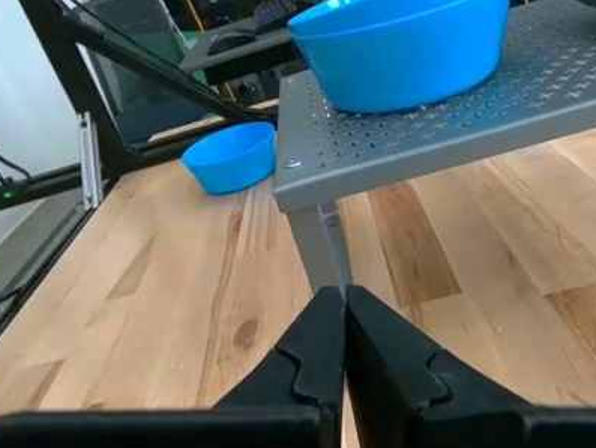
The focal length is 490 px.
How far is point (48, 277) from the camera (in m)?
0.53
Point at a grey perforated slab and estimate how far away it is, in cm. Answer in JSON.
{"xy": [589, 72], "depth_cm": 22.9}
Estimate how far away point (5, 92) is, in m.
2.50
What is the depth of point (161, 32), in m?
2.95
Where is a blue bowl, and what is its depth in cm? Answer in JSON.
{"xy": [392, 65], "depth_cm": 23.3}
